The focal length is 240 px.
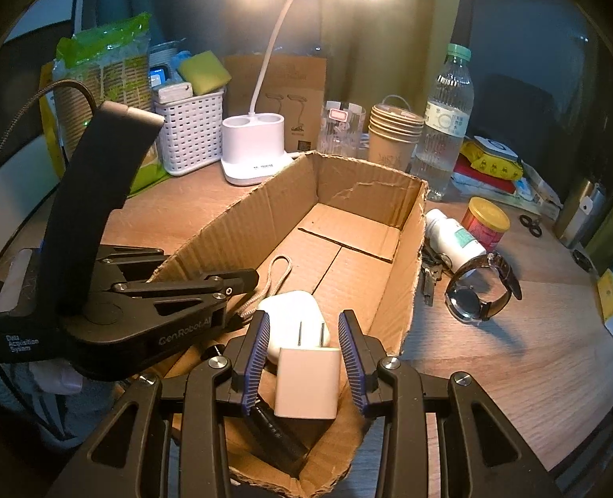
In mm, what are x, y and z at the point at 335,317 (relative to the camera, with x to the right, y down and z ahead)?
(23, 53, 184)

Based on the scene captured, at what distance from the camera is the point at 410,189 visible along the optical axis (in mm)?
227

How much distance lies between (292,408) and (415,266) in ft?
0.34

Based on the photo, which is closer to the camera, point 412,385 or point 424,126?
point 412,385

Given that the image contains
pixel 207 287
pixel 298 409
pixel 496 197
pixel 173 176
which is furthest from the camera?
pixel 496 197

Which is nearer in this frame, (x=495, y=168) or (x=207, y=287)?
(x=207, y=287)

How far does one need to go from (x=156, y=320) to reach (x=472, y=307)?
9.70 inches

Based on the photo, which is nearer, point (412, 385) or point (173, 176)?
point (412, 385)

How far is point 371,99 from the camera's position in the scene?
396mm

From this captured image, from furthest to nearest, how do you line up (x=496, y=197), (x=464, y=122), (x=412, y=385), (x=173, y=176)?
(x=496, y=197), (x=173, y=176), (x=464, y=122), (x=412, y=385)

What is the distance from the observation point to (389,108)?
0.974 feet

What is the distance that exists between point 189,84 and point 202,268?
0.845 feet

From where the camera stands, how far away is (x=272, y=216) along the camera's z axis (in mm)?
213

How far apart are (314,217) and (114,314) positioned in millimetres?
220

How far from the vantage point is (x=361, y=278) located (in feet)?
0.70

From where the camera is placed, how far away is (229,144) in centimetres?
31.0

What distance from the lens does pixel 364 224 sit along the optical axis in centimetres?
26.2

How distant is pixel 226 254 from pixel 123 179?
11.0 centimetres

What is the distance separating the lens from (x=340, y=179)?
260 mm

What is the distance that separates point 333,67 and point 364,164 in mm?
283

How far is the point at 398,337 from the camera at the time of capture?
101mm

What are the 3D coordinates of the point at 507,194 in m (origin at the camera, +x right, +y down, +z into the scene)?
(0.406, -0.112, 0.361)

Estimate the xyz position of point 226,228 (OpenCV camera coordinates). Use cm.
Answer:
(-5.6, -1.5, 16.7)
